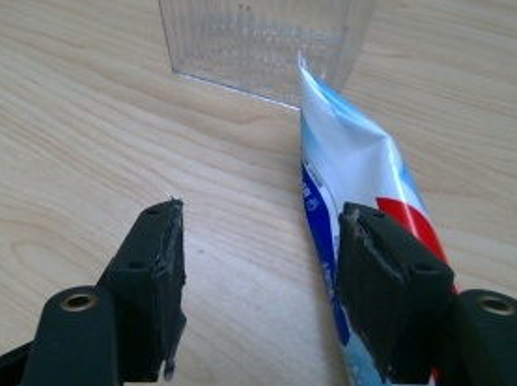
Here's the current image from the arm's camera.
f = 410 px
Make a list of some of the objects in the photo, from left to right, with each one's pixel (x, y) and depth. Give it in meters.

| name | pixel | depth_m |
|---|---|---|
| black plastic part | [146, 275] | 0.087 |
| black plastic part | [392, 289] | 0.090 |

